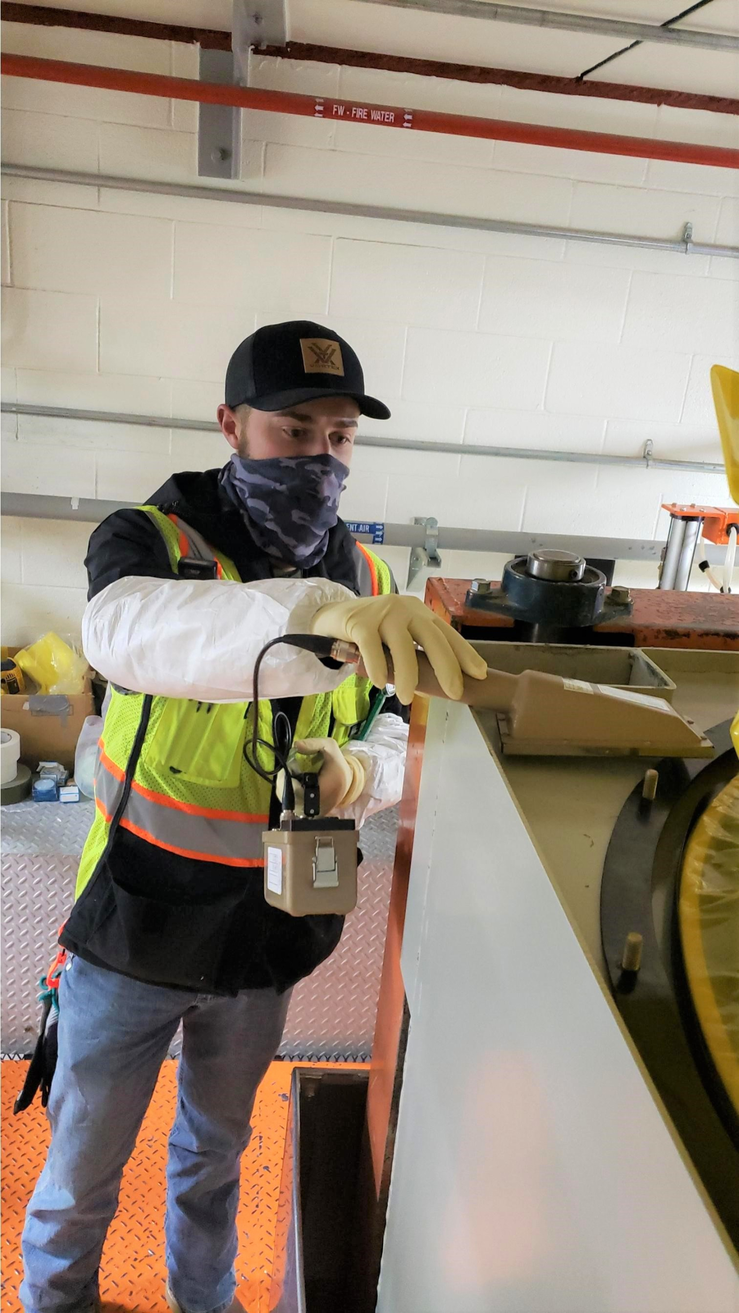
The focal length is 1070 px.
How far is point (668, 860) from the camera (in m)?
0.956
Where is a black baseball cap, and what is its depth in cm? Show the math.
Location: (297, 369)
Opposite edges: (229, 363), (364, 376)
Apparent size = √((364 − 229)² + (376 − 363)²) = 136 px
Actual size ≈ 22.2 cm
Depth = focal length × actual size ÷ apparent size = 1070 × 22.2 ÷ 136 = 174.7 cm
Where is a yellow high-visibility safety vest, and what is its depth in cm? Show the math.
Location: (205, 747)
Opposite edges: (79, 894), (357, 545)
Apparent size = √((357 − 79)² + (894 − 545)²) = 446 px
Actual size ≈ 68.6 cm
Depth = focal length × actual size ÷ apparent size = 1070 × 68.6 ÷ 446 = 164.6 cm
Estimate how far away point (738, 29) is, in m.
2.238
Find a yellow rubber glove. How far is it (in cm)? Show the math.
Location: (400, 641)
Opposite edges: (319, 609), (485, 676)
Apparent size = √((485 − 319)² + (676 − 609)²) = 179 px
Actual size ≈ 20.2 cm
Depth = focal length × actual size ÷ apparent size = 1070 × 20.2 ÷ 179 = 120.7 cm
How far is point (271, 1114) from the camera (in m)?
2.363
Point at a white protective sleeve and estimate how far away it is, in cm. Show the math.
Location: (209, 636)
Opposite edges: (83, 633), (348, 667)
Apparent size = √((348 − 83)² + (667 − 633)²) = 267 px
Actual size ≈ 34.3 cm
Depth = focal length × actual size ÷ apparent size = 1070 × 34.3 ÷ 267 = 137.5 cm
